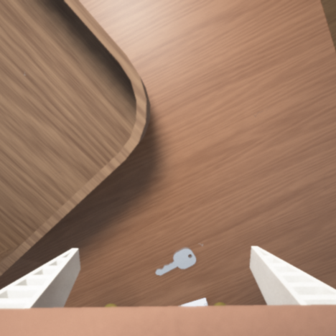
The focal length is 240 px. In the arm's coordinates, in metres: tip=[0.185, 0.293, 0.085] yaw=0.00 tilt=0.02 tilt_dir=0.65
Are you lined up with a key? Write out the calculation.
Key: at (179, 260)
Going straight down, the gripper lands at: (163, 205)
Gap right in the image ≈ 0.014 m
Gap up in the image ≈ -0.055 m
Image right, in the arm's axes = (cos(yaw), sin(yaw)) = (cos(0.00), sin(0.00)) = (1.000, 0.000)
Image up, in the arm's axes = (-sin(yaw), cos(yaw)) = (0.000, 1.000)
Move = gap right × image right + gap up × image up = 0.014 × (1.000, 0.000) + (-0.055) × (0.000, 1.000) = (0.014, -0.055) m
Target = tip + move = (0.185, 0.293) + (0.014, -0.055) = (0.199, 0.238) m
Length of the move = √(0.014² + (-0.055)²) = 0.057 m
Lined up (within 0.02 m)? 0.057 ≥ 0.02, so no
